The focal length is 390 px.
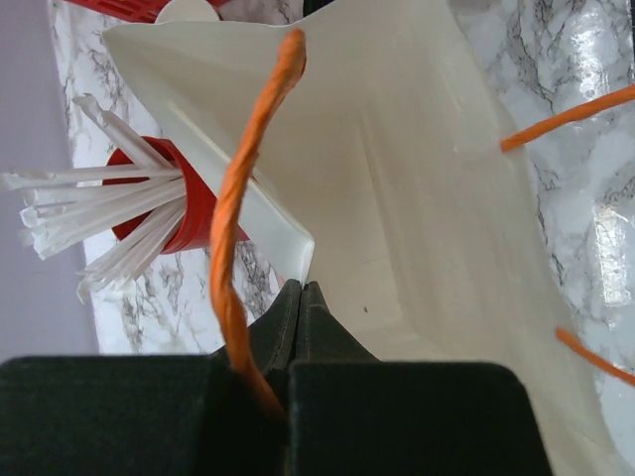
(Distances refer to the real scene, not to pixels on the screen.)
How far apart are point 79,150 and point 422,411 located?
2.261ft

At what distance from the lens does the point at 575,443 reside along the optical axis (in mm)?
364

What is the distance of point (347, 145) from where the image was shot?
37.1 centimetres

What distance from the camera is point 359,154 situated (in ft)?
1.241

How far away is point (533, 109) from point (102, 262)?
1.303 feet

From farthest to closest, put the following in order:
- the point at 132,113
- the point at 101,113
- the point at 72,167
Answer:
1. the point at 72,167
2. the point at 132,113
3. the point at 101,113

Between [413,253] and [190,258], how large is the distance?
302mm

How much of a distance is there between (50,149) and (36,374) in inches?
26.84

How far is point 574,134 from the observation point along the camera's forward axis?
344 millimetres

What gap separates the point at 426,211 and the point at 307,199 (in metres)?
0.118

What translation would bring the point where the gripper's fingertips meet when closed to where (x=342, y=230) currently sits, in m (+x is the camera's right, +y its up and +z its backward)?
(0.028, 0.030, -0.218)

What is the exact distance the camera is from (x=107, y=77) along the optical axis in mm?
551

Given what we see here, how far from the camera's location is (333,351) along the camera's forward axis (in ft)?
0.271

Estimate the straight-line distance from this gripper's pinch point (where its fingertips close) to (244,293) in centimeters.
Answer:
36.2

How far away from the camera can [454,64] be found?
1.215ft

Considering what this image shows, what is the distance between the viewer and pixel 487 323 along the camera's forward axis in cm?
37.2

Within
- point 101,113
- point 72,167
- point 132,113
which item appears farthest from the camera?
point 72,167

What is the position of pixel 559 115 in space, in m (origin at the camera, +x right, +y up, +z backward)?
(0.216, 0.115, -0.347)

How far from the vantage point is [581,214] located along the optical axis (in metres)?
0.348

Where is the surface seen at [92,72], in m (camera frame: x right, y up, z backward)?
(-0.332, 0.248, -0.562)

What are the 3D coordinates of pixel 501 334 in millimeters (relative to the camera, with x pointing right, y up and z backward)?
(174, -88, -371)

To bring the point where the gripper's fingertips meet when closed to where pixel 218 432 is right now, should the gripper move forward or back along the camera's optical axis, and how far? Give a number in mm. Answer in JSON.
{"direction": "back", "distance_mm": 109}

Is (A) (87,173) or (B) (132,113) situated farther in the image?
(B) (132,113)

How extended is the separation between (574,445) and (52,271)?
27.02 inches

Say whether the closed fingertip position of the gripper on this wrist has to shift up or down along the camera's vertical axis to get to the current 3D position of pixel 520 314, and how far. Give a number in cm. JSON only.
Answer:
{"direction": "down", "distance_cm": 5.0}

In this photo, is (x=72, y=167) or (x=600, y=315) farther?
(x=72, y=167)

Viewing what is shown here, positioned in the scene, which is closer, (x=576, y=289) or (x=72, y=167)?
(x=576, y=289)
